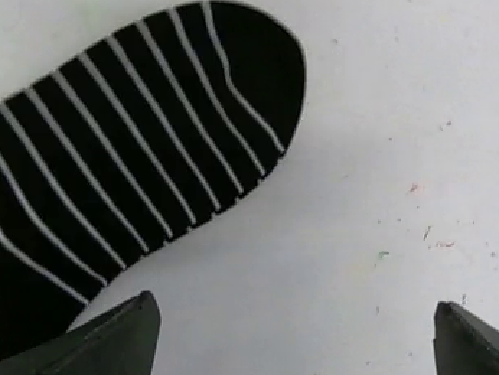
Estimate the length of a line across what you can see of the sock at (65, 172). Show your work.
Actual span ≈ 7.8 cm
Opposite edges: (26, 88), (113, 277)
Span in the image = sqrt((113 - 26)^2 + (277 - 88)^2) = 208 px
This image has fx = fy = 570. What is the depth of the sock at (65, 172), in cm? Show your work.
Depth = focal length * actual span / span in the image = 570 * 7.8 / 208 = 21.4 cm
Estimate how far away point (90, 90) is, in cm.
21.2
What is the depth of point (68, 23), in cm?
20.7
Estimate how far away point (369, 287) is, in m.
0.298
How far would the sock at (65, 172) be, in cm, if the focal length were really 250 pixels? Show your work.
Depth = focal length * actual span / span in the image = 250 * 7.8 / 208 = 9.4 cm
